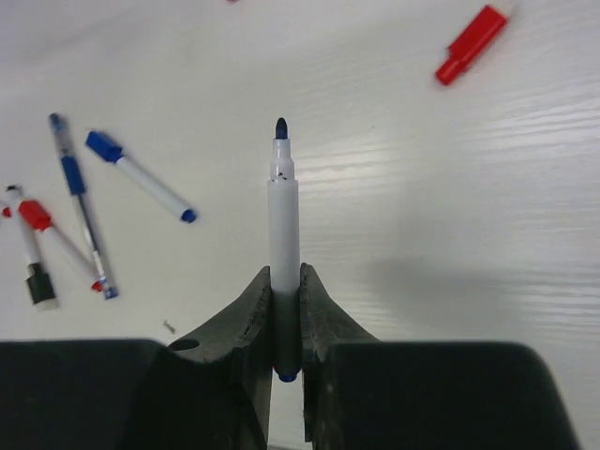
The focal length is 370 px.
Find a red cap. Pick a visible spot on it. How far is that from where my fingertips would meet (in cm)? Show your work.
Where the fingertips would meet: at (288, 275), depth ~ 14.9 cm
Red cap: at (490, 21), depth ~ 15.7 cm
Ahead = object depth - fingertip depth = 15.7 - 14.9 = 0.8 cm
Right of the fingertips ~ 8.6 cm
Down from the fingertips ~ -10.8 cm
Distance = sqrt(ahead**2 + right**2 + down**2) = sqrt(0.8**2 + 8.6**2 + (-10.8)**2) = 13.8 cm
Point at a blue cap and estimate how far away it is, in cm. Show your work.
Position in the image: (98, 141)
Edges: (89, 133), (119, 159)
Apparent span = sqrt((119 - 89)**2 + (159 - 133)**2) = 40 px
Actual span ~ 2.9 cm
Distance from the camera = focal length * actual span / apparent span = 370 * 2.9 / 40 = 26.8 cm
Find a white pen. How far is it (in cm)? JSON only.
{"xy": [282, 187], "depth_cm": 11.6}
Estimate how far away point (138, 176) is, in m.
0.26
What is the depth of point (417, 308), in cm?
19.0
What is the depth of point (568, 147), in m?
0.16
